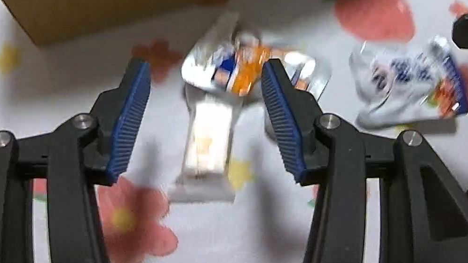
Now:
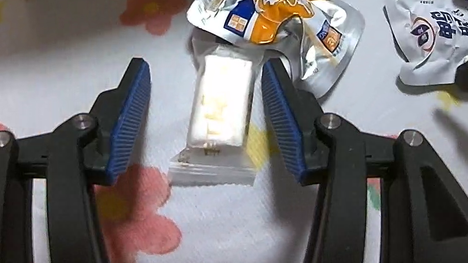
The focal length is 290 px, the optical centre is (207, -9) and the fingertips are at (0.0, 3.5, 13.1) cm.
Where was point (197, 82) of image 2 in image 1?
[190, 122]
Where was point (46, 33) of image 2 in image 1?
[61, 79]
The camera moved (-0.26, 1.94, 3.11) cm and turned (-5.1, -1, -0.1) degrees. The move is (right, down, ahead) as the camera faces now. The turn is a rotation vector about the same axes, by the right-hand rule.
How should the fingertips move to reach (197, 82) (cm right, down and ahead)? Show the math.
In image 1: (190, 122)
Lens distortion: too large to triangulate
Estimated depth ≈ 11.8 cm
Right of the camera = (x - centre x) × depth / focal length = (197 - 207) × 11.8 / 290 = -0.4 cm
Down from the camera = (y - centre y) × depth / focal length = (82 - (-9)) × 11.8 / 290 = 3.7 cm
Offset = (right, down, depth) - fingertips = (-0.4, 3.7, 11.8) - (0.0, 3.5, 13.1) = (-0.4, 0.2, -1.3) cm
Between the fingers? yes
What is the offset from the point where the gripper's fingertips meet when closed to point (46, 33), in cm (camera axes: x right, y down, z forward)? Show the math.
In image 1: (61, 79)
Lens distortion: significant, but it mostly cancels in the depth
Without the rotation = (61, 79) rotated by (5.1, 1, 0.1) degrees = (70, 51)
Shift in x = 70 - 46 = 24 px
Pixels from centre = 70 - 207 = -137 px
Depth = (focal length × move right - pixels from centre × move ahead) / shift = (290 × (-0.26) - (-137) × 3.11) / 24 = (-75.4 - (-426.07)) / 24 = 350.67 / 24 = 14.6 cm
Right of the camera ≈ -9.2 cm
Down from the camera ≈ 2.4 cm
Offset = (right, down, depth) - fingertips = (-9.2, 2.4, 14.6) - (0.0, 3.5, 13.1) = (-9.2, -1.1, 1.5) cm
Between the fingers? no
